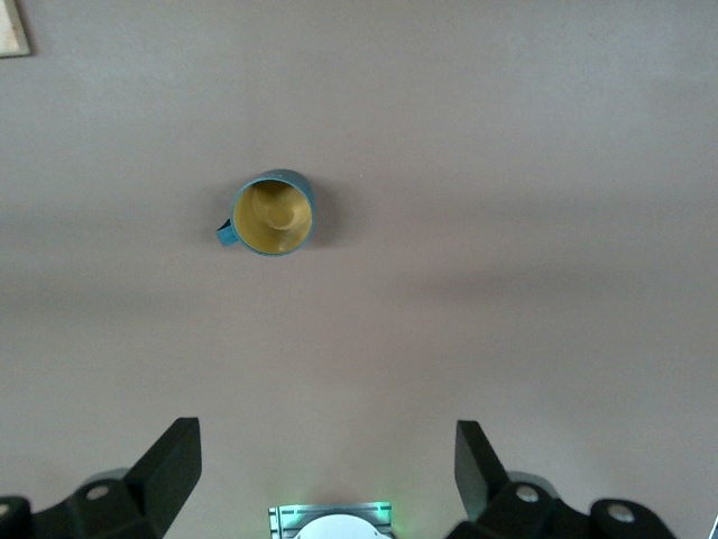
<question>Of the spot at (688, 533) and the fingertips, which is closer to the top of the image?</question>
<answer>the fingertips</answer>
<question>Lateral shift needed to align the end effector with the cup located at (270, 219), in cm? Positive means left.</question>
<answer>+9.7</answer>
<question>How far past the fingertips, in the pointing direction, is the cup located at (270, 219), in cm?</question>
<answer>38.0</answer>
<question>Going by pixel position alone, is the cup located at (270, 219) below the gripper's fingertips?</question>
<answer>no</answer>
